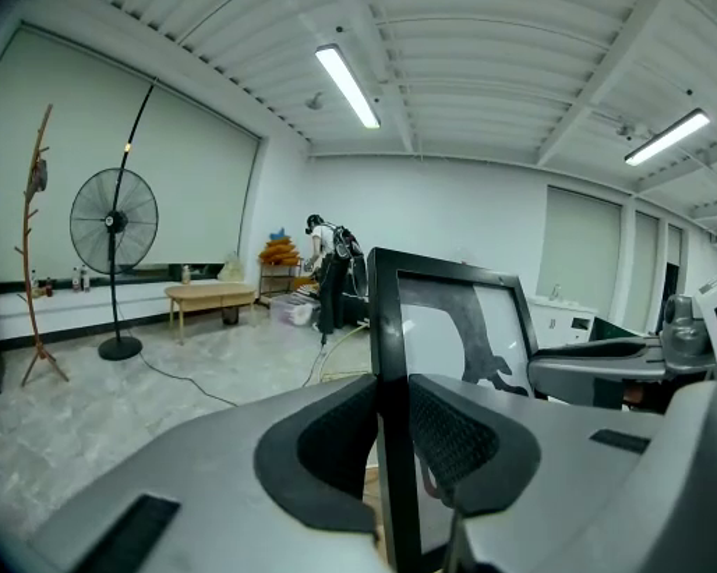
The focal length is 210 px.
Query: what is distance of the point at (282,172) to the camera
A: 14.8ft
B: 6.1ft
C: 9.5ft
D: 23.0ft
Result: C
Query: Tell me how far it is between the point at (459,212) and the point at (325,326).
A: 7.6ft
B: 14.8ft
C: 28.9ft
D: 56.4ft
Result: A
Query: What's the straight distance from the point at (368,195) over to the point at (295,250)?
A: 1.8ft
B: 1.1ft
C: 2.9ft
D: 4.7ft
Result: D
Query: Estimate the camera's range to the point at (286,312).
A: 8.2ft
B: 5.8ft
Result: A
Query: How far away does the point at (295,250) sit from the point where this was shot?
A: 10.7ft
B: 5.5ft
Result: A
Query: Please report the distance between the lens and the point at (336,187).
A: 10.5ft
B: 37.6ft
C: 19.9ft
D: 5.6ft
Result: A
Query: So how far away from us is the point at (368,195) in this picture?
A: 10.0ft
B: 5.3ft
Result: A
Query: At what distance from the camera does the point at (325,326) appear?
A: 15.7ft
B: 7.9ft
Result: B
